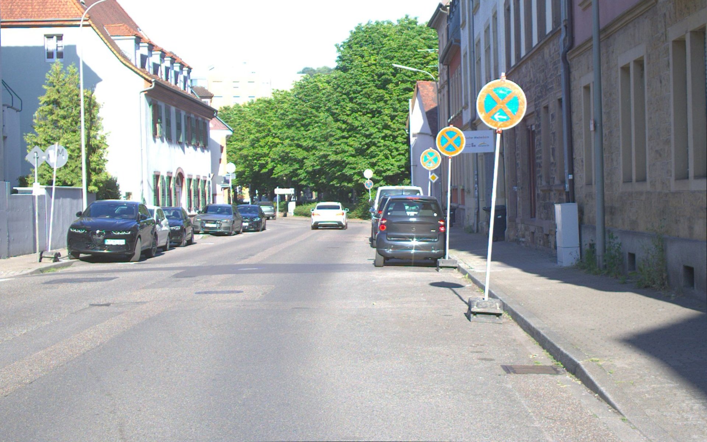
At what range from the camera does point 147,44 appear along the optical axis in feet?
197

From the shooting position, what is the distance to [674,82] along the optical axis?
1732 cm

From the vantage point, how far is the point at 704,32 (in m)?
15.6

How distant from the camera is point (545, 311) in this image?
1569 centimetres

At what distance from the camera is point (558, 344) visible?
12.6 m

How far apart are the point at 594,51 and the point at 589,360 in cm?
1294

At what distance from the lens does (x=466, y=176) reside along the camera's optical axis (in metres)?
59.9

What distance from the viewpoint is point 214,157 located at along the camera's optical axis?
73.5m

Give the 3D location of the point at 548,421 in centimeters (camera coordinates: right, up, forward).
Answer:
(143, -147, 913)

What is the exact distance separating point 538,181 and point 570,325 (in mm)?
19840

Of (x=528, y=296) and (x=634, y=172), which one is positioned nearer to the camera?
(x=528, y=296)

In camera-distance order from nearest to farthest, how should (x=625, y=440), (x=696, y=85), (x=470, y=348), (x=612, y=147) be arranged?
(x=625, y=440)
(x=470, y=348)
(x=696, y=85)
(x=612, y=147)

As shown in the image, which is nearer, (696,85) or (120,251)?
(696,85)

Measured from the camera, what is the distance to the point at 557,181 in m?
28.2

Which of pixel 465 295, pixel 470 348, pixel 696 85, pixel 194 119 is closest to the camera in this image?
pixel 470 348

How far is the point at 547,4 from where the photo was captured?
29584 millimetres

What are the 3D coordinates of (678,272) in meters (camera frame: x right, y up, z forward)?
(4.41, -0.75, 16.98)

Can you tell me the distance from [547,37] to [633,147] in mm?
10135

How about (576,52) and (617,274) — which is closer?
(617,274)

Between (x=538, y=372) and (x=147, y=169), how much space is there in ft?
154

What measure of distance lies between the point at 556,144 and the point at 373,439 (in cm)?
2139

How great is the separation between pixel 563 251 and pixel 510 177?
13205 mm

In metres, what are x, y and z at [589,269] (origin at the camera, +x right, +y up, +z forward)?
(4.15, -0.91, 21.96)
